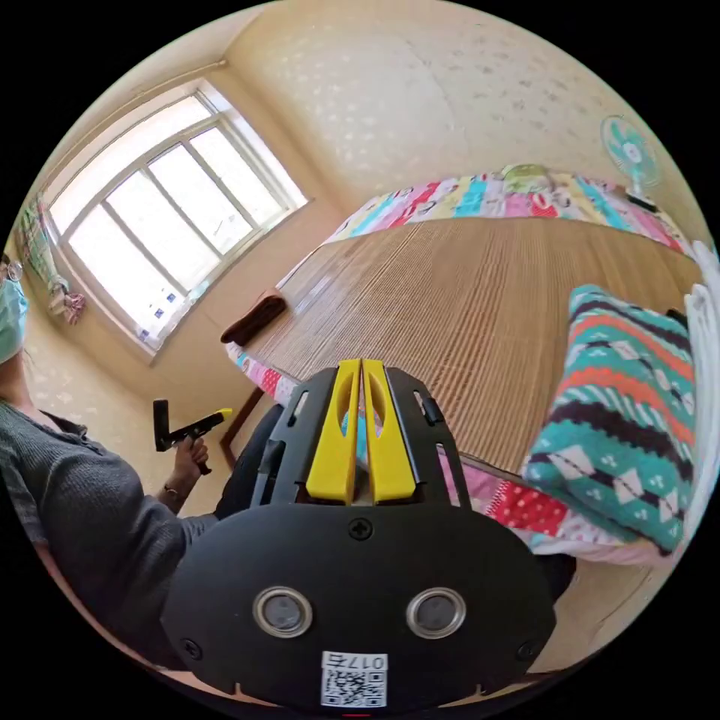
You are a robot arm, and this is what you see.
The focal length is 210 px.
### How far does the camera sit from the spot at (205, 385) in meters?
1.44 metres

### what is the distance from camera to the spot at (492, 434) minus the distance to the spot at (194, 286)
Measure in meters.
-1.06 metres

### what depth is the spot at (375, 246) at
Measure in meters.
0.84 metres

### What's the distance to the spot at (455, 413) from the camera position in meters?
0.30 metres

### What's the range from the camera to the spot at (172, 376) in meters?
1.24 metres

